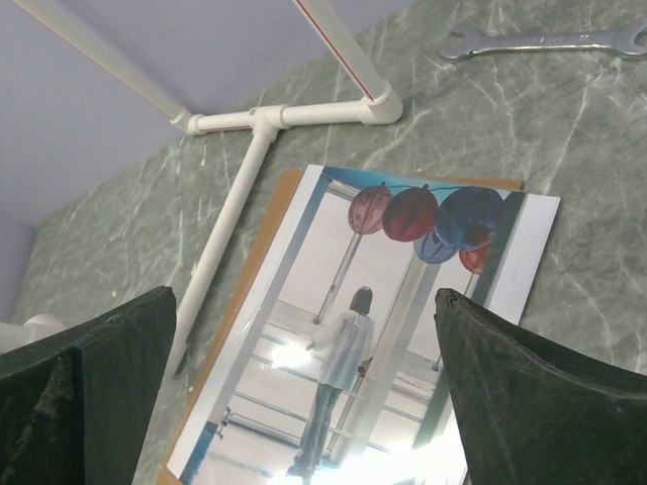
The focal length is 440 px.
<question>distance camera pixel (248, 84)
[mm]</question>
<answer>700 millimeters</answer>
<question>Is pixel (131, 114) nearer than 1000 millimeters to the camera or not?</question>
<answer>Yes</answer>
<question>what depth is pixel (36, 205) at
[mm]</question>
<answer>923 millimeters</answer>
